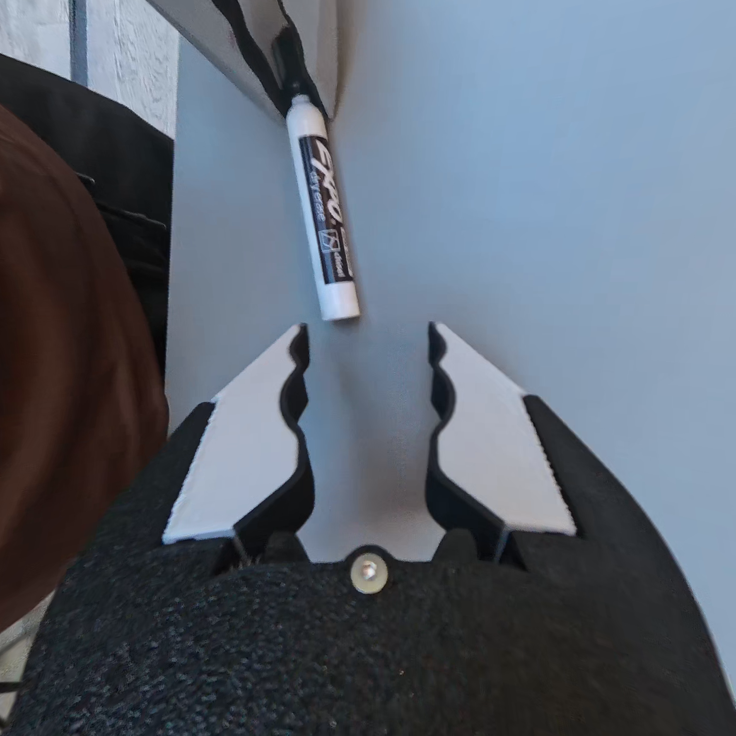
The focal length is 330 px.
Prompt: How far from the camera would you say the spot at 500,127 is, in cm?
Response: Roughly 13.5 cm.

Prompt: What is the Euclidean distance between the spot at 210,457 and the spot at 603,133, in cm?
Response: approx 17.6 cm

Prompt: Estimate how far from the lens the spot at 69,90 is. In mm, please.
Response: 225 mm from the camera.

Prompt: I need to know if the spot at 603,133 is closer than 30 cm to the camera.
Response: Yes.

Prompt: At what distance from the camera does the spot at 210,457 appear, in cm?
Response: 7.6 cm.

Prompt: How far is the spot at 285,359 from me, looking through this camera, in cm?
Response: Close to 11.0 cm.

